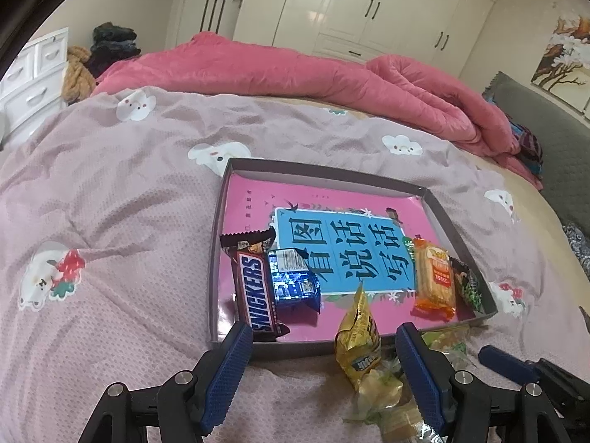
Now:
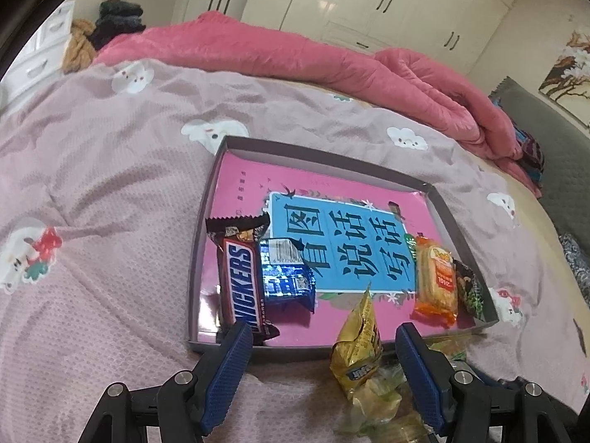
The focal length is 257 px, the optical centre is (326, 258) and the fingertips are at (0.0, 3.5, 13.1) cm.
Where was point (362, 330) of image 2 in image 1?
[357, 319]
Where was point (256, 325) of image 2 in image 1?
[269, 325]
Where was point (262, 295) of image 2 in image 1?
[273, 299]
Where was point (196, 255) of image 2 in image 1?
[212, 268]
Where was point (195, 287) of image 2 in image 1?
[213, 296]
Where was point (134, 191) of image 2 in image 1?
[150, 214]
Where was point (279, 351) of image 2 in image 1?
[288, 347]
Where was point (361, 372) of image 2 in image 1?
[365, 363]
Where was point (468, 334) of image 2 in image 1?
[465, 325]
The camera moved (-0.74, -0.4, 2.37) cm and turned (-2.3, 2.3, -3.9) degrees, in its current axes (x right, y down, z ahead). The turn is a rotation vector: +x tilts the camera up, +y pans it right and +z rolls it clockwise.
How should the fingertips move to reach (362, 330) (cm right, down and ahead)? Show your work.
Same point in image 1: (357, 319)
Lens distortion: small
With the camera's turn undone = (357, 319) rotated by (2.3, -2.3, 3.9) degrees = (343, 310)
Shift in y = 310 - 330 = -20 px
Pixels from centre = 310 - 258 = 52 px
Depth = (focal length × move down - pixels from centre × move ahead) / shift = (257 × (-0.4) - 52 × 2.37) / (-20) = (-102.8 - 123.24) / (-20) = -226.04 / (-20) = 11.3 cm
Right of the camera = (x - centre x) × depth / focal length = (362 - 326) × 11.3 / 257 = 1.6 cm
Down from the camera = (y - centre y) × depth / focal length = (330 - 258) × 11.3 / 257 = 3.2 cm
Offset = (right, down, depth) - fingertips = (1.6, 3.2, 11.3) - (0.0, 3.5, 13.1) = (1.6, -0.3, -1.8) cm
If I closed now, would that point be between the fingertips? yes
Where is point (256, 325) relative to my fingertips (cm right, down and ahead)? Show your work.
Same point in image 1: (269, 325)
Lens distortion: small
With the camera's turn undone = (269, 325) rotated by (2.3, -2.3, 3.9) degrees = (255, 310)
Shift in y = 310 - 325 = -15 px
Pixels from centre = 310 - 258 = 52 px
Depth = (focal length × move down - pixels from centre × move ahead) / shift = (257 × (-0.4) - 52 × 2.37) / (-15) = (-102.8 - 123.24) / (-15) = -226.04 / (-15) = 15.1 cm
Right of the camera ≈ -4.3 cm
Down from the camera ≈ 4.1 cm
Offset = (right, down, depth) - fingertips = (-4.3, 4.1, 15.1) - (0.0, 3.5, 13.1) = (-4.3, 0.6, 2.0) cm
If I closed now, would that point be between the fingertips? no
